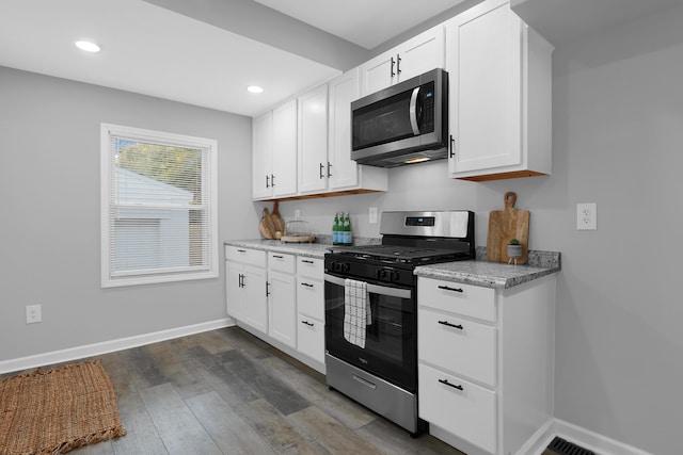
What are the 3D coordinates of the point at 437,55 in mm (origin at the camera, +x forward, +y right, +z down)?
(2156, 563, -1012)

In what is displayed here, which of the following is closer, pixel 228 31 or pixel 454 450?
pixel 454 450

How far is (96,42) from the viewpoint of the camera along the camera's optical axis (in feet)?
7.82

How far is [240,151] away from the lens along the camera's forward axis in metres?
4.06

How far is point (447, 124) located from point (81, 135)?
2994mm

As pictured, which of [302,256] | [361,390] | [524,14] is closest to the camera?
[524,14]

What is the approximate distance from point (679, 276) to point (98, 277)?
3942mm

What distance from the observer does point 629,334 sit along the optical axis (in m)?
1.73

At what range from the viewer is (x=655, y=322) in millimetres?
1654

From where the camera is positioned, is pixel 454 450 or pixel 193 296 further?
pixel 193 296

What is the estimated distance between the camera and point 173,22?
2154mm

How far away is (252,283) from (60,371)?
1.56 meters

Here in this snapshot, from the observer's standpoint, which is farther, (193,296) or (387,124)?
(193,296)

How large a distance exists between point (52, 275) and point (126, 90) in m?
1.71

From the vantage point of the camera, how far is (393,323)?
2.01 metres

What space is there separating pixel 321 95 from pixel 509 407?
2.54 meters

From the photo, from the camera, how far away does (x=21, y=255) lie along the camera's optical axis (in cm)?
287

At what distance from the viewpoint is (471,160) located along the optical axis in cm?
199

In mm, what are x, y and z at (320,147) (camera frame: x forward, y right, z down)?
(3074, -175, -672)

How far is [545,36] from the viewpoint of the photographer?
1.83m

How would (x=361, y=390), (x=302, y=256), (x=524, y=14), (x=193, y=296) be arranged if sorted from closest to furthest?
(x=524, y=14) < (x=361, y=390) < (x=302, y=256) < (x=193, y=296)

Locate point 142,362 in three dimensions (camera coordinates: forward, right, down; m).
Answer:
(2.95, -1.61, 1.09)

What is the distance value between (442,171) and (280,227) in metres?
2.20
